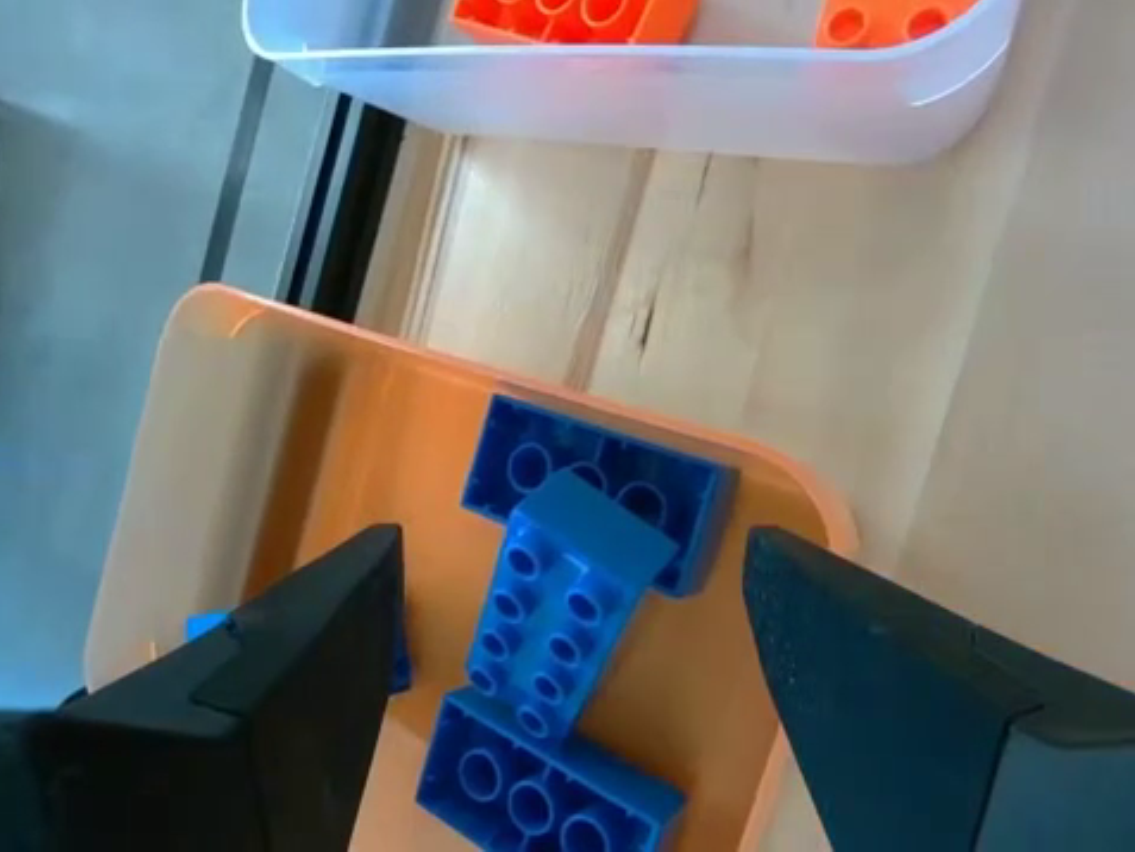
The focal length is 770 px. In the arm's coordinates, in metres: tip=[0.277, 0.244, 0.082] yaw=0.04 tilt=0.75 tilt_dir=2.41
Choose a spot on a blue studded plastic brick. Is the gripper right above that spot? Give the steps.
Blue studded plastic brick: at (672, 486)
Where the gripper would land: (778, 554)
Error right in the image ≈ -0.017 m
Error up in the image ≈ 0.016 m
Image right, in the arm's axes = (cos(yaw), sin(yaw)) = (cos(0.04), sin(0.04)) = (0.999, 0.040)
Image up, in the arm's axes = (-sin(yaw), cos(yaw)) = (-0.040, 0.999)
Move = error right × image right + error up × image up = -0.017 × (0.999, 0.040) + 0.016 × (-0.040, 0.999) = (-0.018, 0.015) m
Goal = tip + move = (0.277, 0.244) + (-0.018, 0.015) = (0.259, 0.259) m
Distance to move = √((-0.018)² + 0.015²) = 0.023 m
Lined up (within 0.02 m)? 0.023 ≥ 0.02, so no
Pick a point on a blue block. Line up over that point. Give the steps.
Blue block: at (584, 558)
Where the gripper would land: (778, 554)
Error right in the image ≈ -0.024 m
Error up in the image ≈ 0.000 m
Image right, in the arm's axes = (cos(yaw), sin(yaw)) = (cos(0.04), sin(0.04)) = (0.999, 0.040)
Image up, in the arm's axes = (-sin(yaw), cos(yaw)) = (-0.040, 0.999)
Move = error right × image right + error up × image up = -0.024 × (0.999, 0.040) + 0.000 × (-0.040, 0.999) = (-0.024, -0.001) m
Goal = tip + move = (0.277, 0.244) + (-0.024, -0.001) = (0.253, 0.243) m
Distance to move = √((-0.024)² + (-0.001)²) = 0.024 m
Lined up to begin with (within 0.02 m)? 0.024 ≥ 0.02, so no
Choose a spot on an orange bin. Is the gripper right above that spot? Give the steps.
Orange bin: at (312, 420)
Where the gripper would land: (778, 554)
Error right in the image ≈ -0.148 m
Error up in the image ≈ 0.045 m
Image right, in the arm's axes = (cos(yaw), sin(yaw)) = (cos(0.04), sin(0.04)) = (0.999, 0.040)
Image up, in the arm's axes = (-sin(yaw), cos(yaw)) = (-0.040, 0.999)
Move = error right × image right + error up × image up = -0.148 × (0.999, 0.040) + 0.045 × (-0.040, 0.999) = (-0.150, 0.039) m
Goal = tip + move = (0.277, 0.244) + (-0.150, 0.039) = (0.127, 0.283) m
Distance to move = √((-0.150)² + 0.039²) = 0.155 m
Lined up (within 0.02 m)? 0.155 ≥ 0.02, so no
